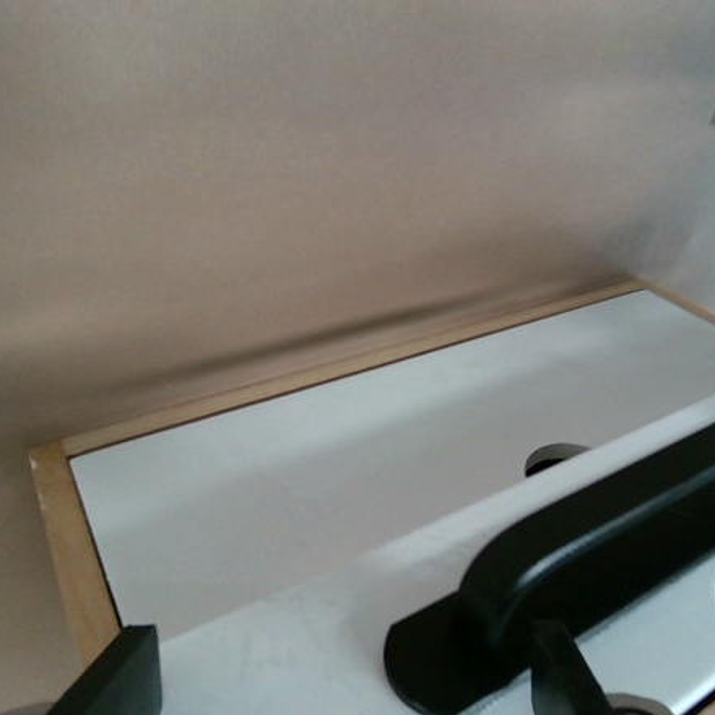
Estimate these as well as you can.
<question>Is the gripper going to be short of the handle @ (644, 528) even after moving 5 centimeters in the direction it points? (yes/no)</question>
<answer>No.</answer>
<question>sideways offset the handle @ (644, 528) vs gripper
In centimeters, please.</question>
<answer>Maybe 9.0 centimeters to the right.</answer>
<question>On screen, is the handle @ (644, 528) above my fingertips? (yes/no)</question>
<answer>Yes.</answer>
